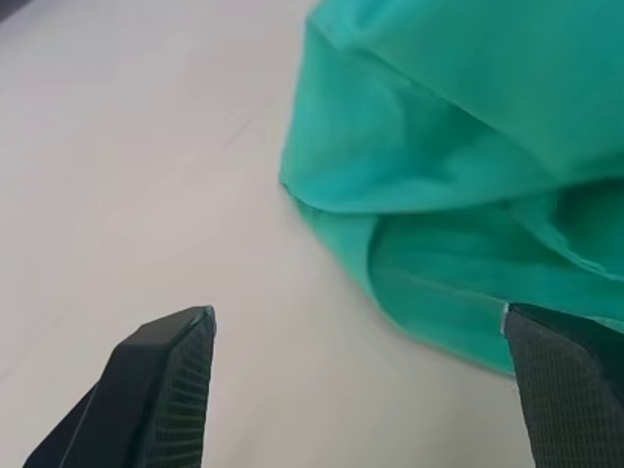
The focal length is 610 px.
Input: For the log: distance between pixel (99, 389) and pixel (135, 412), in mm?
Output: 7 mm
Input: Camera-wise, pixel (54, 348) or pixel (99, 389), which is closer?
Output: pixel (99, 389)
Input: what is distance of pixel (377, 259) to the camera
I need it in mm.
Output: 172 mm
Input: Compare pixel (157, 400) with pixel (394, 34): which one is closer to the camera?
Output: pixel (157, 400)
